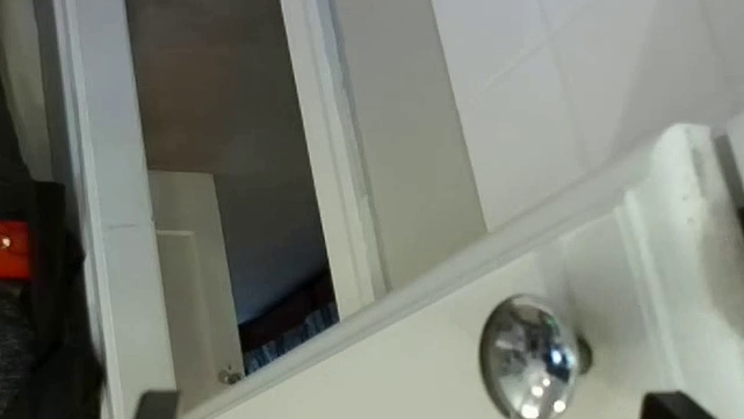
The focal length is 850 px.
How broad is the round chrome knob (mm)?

approximately 29 mm

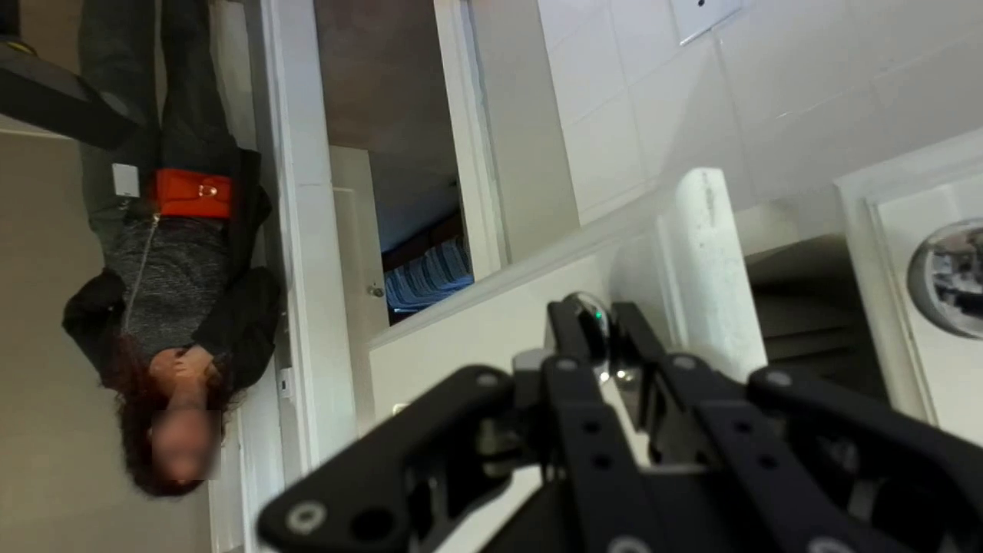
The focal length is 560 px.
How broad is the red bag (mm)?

approximately 122 mm

